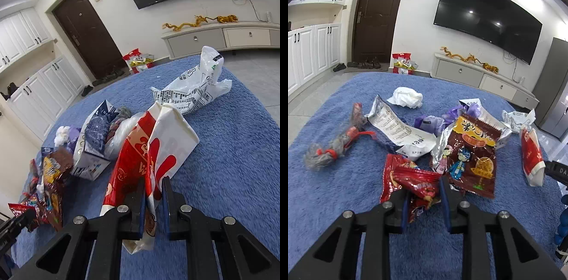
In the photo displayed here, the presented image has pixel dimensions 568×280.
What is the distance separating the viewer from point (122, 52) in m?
1.58

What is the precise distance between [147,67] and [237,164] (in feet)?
5.35

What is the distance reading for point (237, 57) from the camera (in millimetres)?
1062

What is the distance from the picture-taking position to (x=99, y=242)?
0.05m

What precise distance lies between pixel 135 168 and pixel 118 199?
29 millimetres

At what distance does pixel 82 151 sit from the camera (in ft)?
0.49

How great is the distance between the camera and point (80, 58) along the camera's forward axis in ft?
7.29

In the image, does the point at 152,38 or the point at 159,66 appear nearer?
the point at 159,66

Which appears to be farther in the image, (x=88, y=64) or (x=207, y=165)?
(x=88, y=64)

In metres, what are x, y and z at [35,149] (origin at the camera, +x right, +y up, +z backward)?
(-1.508, -0.114, -1.637)

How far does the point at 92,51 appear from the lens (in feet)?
7.06

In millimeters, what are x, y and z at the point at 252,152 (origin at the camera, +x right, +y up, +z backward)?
(102, -11, -99)

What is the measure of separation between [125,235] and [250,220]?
0.09 metres

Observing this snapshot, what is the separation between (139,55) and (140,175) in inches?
64.01

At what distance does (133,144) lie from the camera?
11.3cm

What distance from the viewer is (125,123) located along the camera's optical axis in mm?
172

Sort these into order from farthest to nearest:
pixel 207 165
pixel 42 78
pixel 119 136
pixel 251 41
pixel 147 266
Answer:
pixel 42 78 > pixel 251 41 > pixel 119 136 > pixel 207 165 > pixel 147 266

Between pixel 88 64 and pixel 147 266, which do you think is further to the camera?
pixel 88 64

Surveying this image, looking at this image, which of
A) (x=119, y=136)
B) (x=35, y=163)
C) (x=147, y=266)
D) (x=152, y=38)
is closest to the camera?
(x=147, y=266)

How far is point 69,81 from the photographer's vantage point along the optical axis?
216.6 cm

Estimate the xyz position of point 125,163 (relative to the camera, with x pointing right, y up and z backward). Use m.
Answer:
(-0.011, -0.018, -0.108)

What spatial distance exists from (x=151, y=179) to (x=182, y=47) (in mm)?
1480

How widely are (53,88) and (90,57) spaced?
3.068 ft
